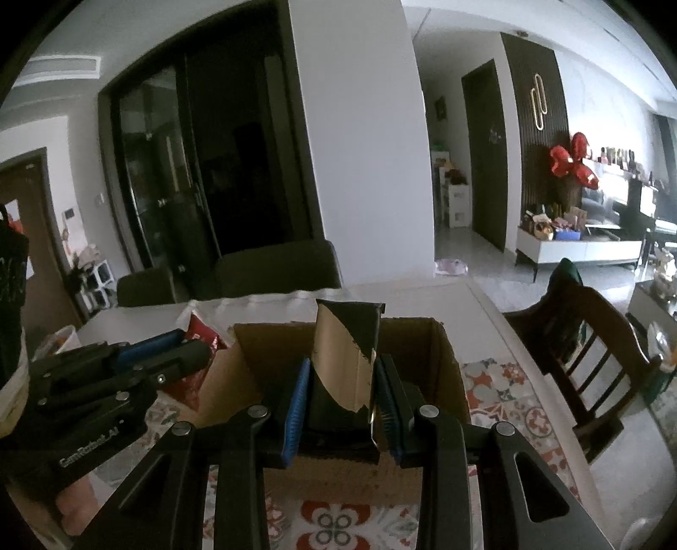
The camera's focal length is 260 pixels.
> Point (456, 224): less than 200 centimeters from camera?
no
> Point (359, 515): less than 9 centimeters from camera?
no
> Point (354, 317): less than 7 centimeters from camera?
no
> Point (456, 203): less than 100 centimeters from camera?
no
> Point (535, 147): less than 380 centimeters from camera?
yes
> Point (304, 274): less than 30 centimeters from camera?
no
